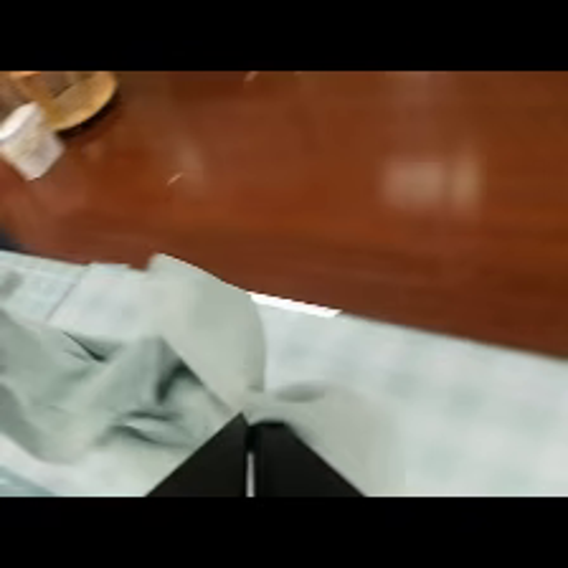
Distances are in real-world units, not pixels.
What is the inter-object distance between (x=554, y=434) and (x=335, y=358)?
0.260m

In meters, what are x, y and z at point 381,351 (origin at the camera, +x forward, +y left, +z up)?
(0.738, -0.172, -0.045)

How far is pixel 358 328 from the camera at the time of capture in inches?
30.24

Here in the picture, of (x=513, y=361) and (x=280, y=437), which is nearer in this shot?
(x=280, y=437)

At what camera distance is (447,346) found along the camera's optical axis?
27.94 inches

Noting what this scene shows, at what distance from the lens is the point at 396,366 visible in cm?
72.0

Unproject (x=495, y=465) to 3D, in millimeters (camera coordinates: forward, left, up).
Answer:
(620, -265, -159)

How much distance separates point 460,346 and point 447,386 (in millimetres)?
56

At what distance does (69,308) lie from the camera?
99.1cm

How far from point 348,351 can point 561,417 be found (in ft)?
0.822

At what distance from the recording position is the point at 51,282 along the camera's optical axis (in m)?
1.054

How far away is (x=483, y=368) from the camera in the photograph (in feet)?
2.228

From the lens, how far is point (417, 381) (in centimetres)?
69.9

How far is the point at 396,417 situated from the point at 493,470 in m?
0.116

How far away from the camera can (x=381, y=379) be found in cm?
71.8

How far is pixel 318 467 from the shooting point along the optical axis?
147 mm

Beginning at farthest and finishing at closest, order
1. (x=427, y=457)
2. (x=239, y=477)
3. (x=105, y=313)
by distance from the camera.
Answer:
(x=105, y=313), (x=427, y=457), (x=239, y=477)

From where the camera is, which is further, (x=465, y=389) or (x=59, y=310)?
(x=59, y=310)

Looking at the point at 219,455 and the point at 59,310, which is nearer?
the point at 219,455

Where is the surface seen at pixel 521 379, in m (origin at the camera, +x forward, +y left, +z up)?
(0.658, -0.310, -0.072)

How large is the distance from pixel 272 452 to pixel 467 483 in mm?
535

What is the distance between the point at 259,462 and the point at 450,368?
0.572 m

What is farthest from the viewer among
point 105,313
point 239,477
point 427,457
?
point 105,313
